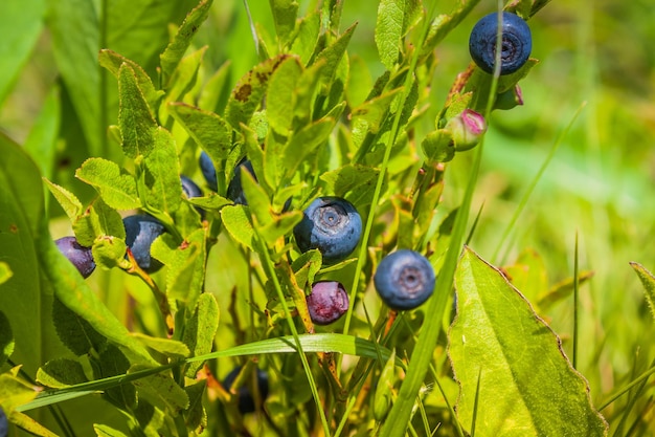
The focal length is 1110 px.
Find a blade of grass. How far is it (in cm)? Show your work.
Position in the image: (536, 181)
Edge pixels: (492, 259), (584, 102)
Apparent span = sqrt((584 - 492)^2 + (259 - 102)^2) = 182 px
True span: about 2.5 cm
Depth = focal length * true span / apparent span = 1110 * 2.5 / 182 = 15.2 cm
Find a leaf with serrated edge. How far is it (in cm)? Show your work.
Position in the image: (134, 115)
Edge pixels: (126, 64), (140, 154)
Apparent span = sqrt((140 - 126)^2 + (154 - 64)^2) = 91 px
True span: about 1.1 cm
Depth = focal length * true span / apparent span = 1110 * 1.1 / 91 = 13.4 cm
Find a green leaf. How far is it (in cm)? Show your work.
Position in the image: (83, 297)
Edge pixels: (37, 241), (145, 361)
Apparent span = sqrt((145 - 37)^2 + (361 - 241)^2) = 161 px
True span: about 1.8 cm
Depth = focal length * true span / apparent span = 1110 * 1.8 / 161 = 12.4 cm
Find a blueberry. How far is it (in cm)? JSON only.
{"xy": [330, 228], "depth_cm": 13.4}
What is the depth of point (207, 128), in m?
0.131
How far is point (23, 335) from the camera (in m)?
0.152
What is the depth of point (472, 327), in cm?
14.4
